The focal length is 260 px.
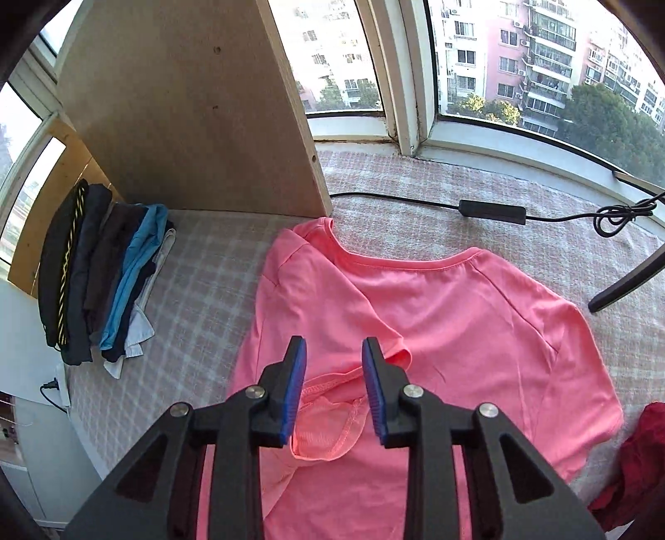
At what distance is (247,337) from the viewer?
0.795ft

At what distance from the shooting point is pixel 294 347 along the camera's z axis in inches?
4.21

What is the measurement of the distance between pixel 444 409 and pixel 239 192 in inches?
12.99

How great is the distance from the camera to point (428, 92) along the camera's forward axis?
22.9 cm

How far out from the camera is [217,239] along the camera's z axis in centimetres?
32.0

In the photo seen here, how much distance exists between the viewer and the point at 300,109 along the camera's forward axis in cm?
19.8

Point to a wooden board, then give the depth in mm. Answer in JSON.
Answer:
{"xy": [187, 116], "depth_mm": 220}

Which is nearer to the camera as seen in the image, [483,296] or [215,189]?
[483,296]

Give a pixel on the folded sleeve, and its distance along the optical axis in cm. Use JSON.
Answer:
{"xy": [333, 411], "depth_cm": 19.8}

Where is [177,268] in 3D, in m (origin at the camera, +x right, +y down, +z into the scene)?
(-0.230, -0.011, 0.327)

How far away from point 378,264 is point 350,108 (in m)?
0.249

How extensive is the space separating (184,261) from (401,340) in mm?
310

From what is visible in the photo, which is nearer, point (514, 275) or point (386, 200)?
point (514, 275)

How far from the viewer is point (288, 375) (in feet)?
0.294

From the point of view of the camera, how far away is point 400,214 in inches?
10.06

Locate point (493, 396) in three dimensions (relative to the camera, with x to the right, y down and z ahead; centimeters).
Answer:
(13.6, 10.2, 16.9)

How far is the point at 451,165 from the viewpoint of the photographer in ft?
0.851

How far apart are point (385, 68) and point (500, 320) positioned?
0.900ft
